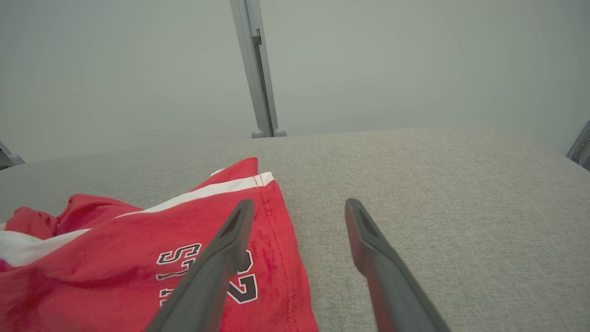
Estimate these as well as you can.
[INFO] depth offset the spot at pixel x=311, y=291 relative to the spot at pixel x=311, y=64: -428 millimetres
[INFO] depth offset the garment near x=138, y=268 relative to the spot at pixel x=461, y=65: -424 millimetres
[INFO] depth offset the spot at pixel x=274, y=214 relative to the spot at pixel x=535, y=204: -28 millimetres
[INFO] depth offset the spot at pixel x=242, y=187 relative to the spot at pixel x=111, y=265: 52 millimetres
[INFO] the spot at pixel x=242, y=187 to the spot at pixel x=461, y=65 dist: 676 millimetres
